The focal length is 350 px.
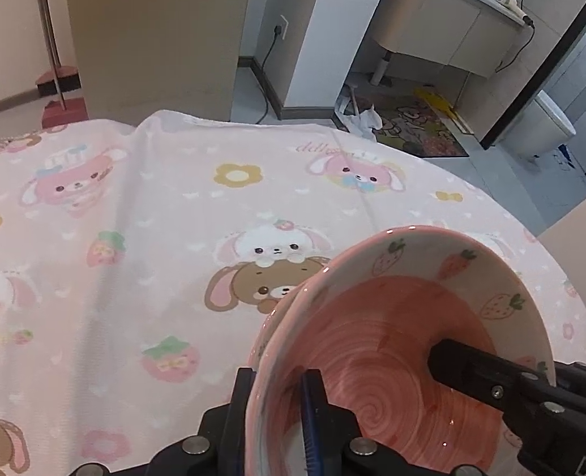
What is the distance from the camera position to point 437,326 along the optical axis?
13.3 centimetres

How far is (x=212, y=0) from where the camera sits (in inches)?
31.83

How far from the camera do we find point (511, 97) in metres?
1.530

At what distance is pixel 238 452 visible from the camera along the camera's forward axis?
2.69 inches

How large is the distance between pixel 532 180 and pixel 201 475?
2437 mm

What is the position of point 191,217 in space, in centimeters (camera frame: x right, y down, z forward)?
(-6.8, -1.5, 22.7)

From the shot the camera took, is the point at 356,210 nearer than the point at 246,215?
No

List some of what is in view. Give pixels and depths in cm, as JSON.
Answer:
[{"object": "desk", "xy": [52, 263], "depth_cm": 18.4}]

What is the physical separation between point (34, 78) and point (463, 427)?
5.601 feet

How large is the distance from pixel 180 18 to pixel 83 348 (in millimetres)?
994

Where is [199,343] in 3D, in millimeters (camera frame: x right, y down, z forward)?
(-52, 59, 184)

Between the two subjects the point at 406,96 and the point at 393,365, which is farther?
the point at 406,96

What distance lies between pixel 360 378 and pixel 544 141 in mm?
2429

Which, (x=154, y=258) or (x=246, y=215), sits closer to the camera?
(x=154, y=258)

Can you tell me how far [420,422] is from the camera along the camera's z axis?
133 millimetres

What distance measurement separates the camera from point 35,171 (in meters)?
0.218

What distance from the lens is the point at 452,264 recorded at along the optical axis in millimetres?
116

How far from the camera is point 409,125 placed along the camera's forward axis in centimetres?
167.0
